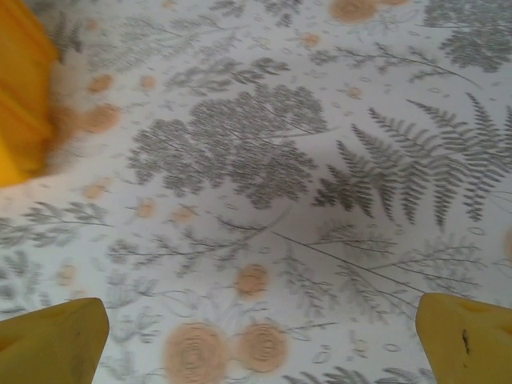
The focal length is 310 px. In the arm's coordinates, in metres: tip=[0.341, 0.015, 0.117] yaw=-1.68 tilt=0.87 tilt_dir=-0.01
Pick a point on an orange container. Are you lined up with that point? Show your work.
Orange container: at (29, 55)
Where the gripper would land, going straight down: (281, 322)
Offset right in the image: about -0.197 m
Offset up in the image: about 0.205 m
Image right, in the arm's axes = (cos(yaw), sin(yaw)) = (cos(-1.68), sin(-1.68)) = (-0.109, -0.994)
Image up, in the arm's axes = (-sin(yaw), cos(yaw)) = (0.994, -0.109)
Move = offset right * image right + offset up * image up = -0.197 * (-0.109, -0.994) + 0.205 * (0.994, -0.109) = (0.225, 0.173) m
Goal = tip + move = (0.341, 0.015) + (0.225, 0.173) = (0.566, 0.188) m
Length of the move = sqrt(0.225^2 + 0.173^2) = 0.284 m
Lined up (within 0.02 m)? 0.284 >= 0.02, so no
